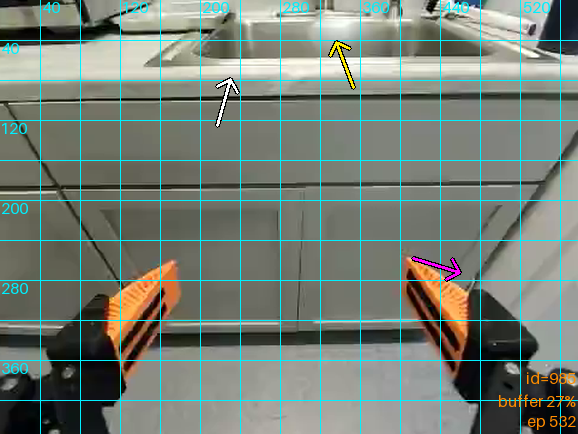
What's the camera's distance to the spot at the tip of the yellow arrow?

about 76.4 cm

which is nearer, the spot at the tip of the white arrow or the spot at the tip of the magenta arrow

the spot at the tip of the white arrow

